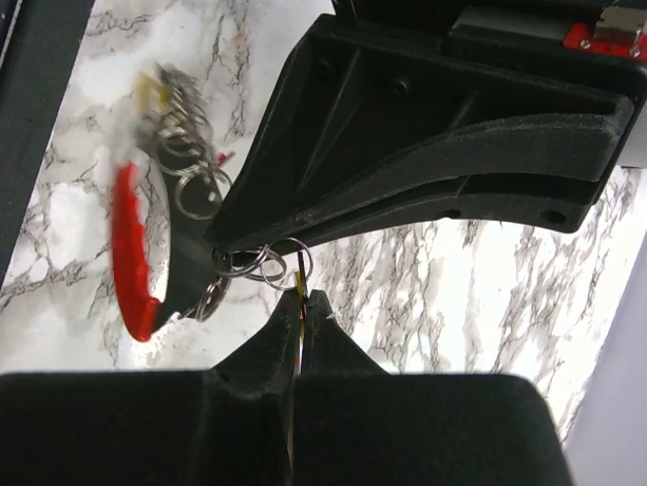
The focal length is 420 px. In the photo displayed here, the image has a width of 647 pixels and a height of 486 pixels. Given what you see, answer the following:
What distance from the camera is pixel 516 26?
0.350ft

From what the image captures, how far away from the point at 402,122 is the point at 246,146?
218mm

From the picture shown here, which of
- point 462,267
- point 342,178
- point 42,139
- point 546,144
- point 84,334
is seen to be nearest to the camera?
point 546,144

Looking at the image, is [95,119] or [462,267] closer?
[95,119]

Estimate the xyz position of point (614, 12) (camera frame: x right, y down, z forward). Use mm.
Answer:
(67, -53, 94)

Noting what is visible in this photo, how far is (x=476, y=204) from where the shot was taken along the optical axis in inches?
5.34

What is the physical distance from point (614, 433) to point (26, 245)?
2.332 ft

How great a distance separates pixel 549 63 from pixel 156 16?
0.272 m

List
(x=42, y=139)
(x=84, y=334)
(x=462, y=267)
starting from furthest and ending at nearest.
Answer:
(x=462, y=267) → (x=84, y=334) → (x=42, y=139)

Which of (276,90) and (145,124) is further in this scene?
(145,124)

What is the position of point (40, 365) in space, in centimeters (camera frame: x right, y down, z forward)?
(-19.9, 8.6, 28.8)

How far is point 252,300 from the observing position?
0.348 m

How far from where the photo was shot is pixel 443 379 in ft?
0.111

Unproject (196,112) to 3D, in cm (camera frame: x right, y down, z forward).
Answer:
(-9.3, -9.6, 30.4)

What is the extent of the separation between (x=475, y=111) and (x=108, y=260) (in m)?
0.271

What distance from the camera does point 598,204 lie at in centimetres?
53.0

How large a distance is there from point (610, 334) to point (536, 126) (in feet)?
2.099

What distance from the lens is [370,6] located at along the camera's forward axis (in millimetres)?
134

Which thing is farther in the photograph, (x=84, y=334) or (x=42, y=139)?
(x=84, y=334)

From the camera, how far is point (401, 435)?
31 mm

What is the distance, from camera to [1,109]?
256mm

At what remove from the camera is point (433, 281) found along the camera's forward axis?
43.1 centimetres

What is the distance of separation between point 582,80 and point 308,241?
0.089 meters
